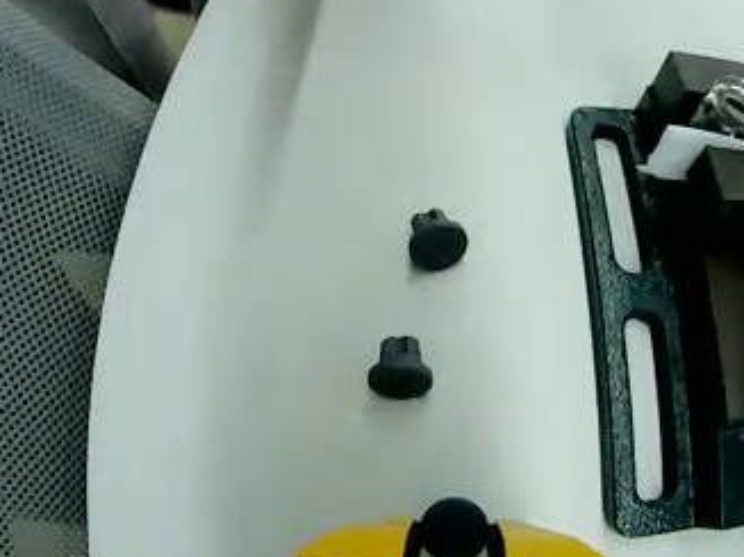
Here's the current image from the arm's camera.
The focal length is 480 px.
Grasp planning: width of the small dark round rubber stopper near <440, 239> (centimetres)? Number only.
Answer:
1.8
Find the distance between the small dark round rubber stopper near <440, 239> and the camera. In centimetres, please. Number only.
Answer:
14.8
